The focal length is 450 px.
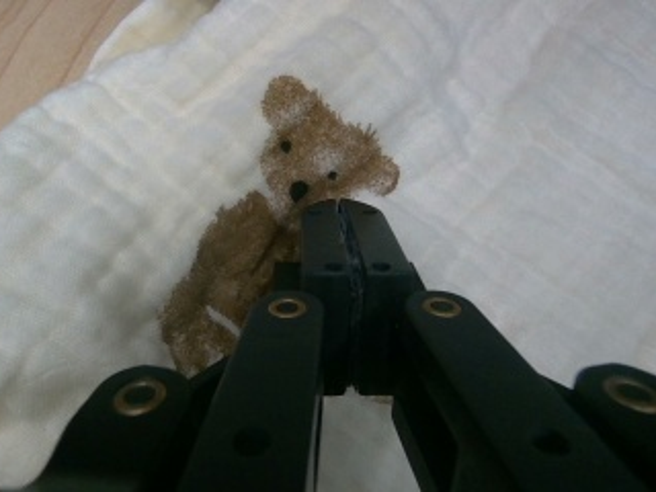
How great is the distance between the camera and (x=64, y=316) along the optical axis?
74 millimetres

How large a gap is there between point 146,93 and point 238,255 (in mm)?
38

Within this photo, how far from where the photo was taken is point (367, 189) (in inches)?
4.56

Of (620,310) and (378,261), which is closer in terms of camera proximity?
(378,261)

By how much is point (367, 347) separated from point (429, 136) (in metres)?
0.070

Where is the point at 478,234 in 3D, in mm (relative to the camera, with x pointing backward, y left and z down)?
(-120, -40, -3)

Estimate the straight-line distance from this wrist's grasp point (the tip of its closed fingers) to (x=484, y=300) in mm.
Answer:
37

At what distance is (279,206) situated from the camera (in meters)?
0.096

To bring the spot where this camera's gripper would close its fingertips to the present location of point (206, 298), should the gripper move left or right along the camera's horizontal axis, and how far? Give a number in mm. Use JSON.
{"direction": "left", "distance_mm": 29}

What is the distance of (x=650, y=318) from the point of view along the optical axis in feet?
0.391

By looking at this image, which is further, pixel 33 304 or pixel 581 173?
pixel 581 173

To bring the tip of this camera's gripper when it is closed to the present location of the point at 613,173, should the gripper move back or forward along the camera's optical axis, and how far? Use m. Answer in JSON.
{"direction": "forward", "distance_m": 0.019}

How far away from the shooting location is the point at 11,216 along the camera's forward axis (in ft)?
0.242

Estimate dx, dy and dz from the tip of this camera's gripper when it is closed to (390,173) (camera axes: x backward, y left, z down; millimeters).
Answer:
(-9, -13, -22)

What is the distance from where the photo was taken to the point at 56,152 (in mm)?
81

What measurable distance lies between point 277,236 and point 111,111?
4.2 centimetres

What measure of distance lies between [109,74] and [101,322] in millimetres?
50

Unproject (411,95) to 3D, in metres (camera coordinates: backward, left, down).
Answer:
(-0.125, -0.023, -0.042)

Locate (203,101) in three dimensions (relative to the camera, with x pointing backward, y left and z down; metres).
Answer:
(-0.093, 0.026, -0.030)

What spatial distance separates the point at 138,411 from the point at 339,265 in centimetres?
4.1

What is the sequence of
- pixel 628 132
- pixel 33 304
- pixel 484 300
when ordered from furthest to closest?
1. pixel 628 132
2. pixel 484 300
3. pixel 33 304

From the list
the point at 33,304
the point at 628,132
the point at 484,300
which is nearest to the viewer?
the point at 33,304

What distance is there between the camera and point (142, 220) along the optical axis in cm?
8.3

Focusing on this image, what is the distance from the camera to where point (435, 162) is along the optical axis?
124 mm

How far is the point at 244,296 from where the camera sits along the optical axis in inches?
3.64

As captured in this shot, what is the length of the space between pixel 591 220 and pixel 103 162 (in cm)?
12.3

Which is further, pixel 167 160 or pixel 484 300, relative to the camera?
pixel 484 300
